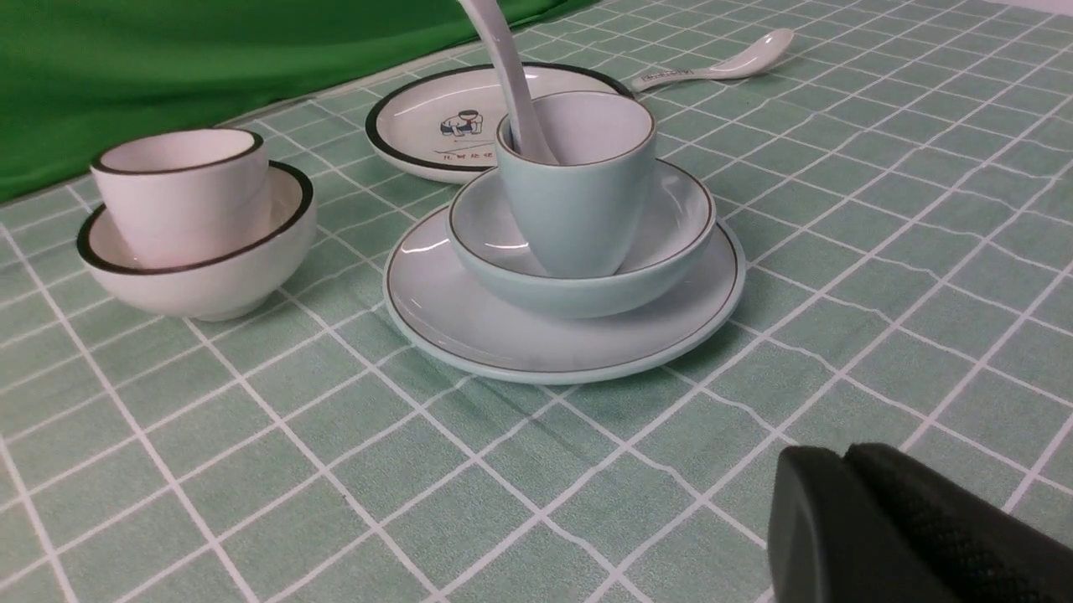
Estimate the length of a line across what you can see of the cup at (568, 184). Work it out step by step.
Actual size ≈ 6.8 cm
Edges: (503, 184), (653, 184)
Apparent size = 653 - 503 = 150 px
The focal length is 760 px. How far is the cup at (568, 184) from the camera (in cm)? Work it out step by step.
Depth = focal length × actual size / apparent size = 760 × 6.8 / 150 = 34.5 cm
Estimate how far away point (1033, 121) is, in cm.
52.3
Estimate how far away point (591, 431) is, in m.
0.314
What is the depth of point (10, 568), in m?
0.279
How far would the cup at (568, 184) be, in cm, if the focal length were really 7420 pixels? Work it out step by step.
Depth = focal length × actual size / apparent size = 7420 × 6.8 / 150 = 336.4 cm
